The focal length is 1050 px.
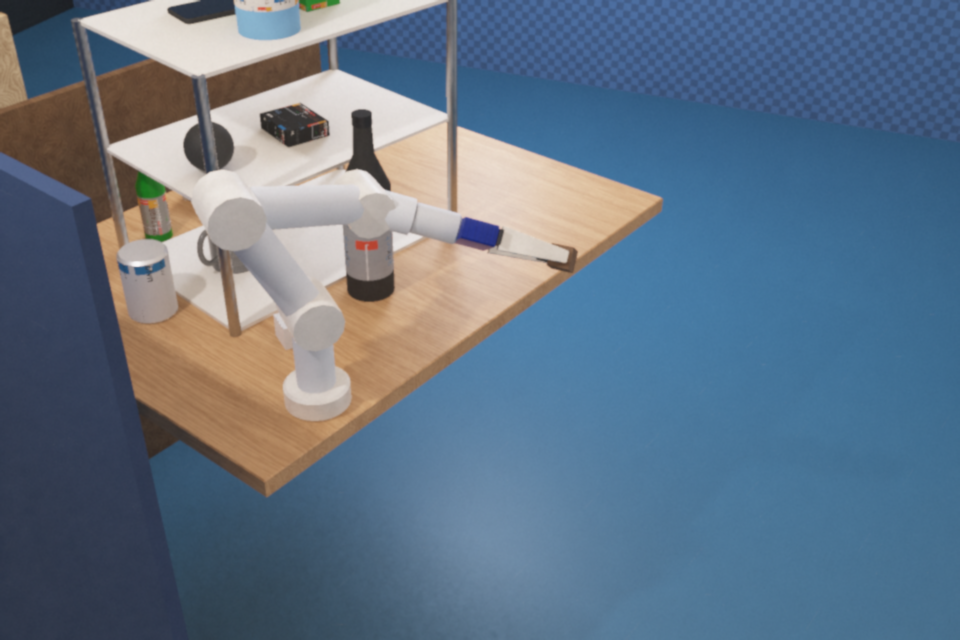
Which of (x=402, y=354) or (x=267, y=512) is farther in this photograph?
(x=267, y=512)

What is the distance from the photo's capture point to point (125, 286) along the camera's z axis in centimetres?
156.4

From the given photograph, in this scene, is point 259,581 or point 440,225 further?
point 259,581

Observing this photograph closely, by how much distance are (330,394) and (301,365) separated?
57mm

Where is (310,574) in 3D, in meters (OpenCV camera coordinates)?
(-0.347, 0.520, 2.153)

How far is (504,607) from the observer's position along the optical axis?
6.856ft

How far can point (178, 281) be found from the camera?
1.684m

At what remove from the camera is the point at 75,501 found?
127.5 cm

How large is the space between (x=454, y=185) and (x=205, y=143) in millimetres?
522

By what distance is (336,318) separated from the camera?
1341mm

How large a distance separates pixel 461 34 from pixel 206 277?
9.661 feet

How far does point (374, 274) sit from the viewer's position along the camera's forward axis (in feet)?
5.334

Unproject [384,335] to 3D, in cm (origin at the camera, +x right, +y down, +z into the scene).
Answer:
(-14.3, 2.3, 158.0)

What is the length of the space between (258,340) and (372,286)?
0.642 feet

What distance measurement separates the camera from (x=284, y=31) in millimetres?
1459

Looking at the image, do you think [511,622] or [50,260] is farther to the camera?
[511,622]

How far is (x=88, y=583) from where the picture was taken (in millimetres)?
1385
